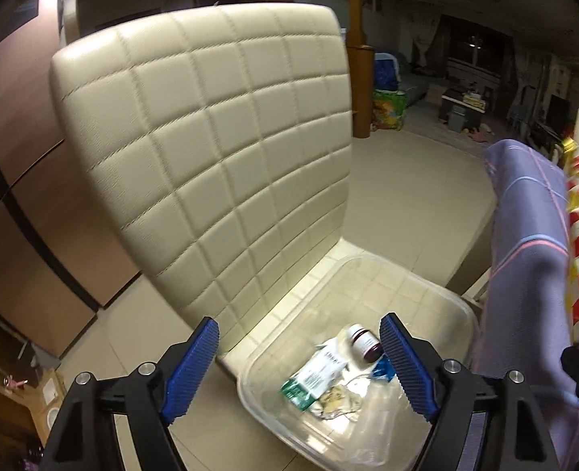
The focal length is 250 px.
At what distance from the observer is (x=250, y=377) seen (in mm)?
236

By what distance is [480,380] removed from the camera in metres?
0.06

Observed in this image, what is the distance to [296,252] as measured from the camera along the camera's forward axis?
17.61 inches

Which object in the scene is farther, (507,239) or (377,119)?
(377,119)

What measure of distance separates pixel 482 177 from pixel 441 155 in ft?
1.44

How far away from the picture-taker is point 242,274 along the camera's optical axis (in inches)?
13.62

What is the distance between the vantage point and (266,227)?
1.146 ft

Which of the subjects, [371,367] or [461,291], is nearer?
[371,367]

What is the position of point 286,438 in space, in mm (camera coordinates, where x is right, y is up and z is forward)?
(-5, -196, 181)

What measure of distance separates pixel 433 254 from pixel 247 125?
118.3 cm

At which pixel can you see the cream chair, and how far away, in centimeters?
(202, 139), 22.0 centimeters

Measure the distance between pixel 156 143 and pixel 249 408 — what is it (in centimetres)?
26.6

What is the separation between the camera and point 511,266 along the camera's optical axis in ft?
0.60

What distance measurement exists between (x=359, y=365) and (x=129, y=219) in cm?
38.3

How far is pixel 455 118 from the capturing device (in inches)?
89.98

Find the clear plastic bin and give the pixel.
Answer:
(440, 300)

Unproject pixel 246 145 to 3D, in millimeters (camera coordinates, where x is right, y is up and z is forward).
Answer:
(-50, 103, 267)

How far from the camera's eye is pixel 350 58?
1616 millimetres

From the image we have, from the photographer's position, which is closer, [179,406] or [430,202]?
[179,406]
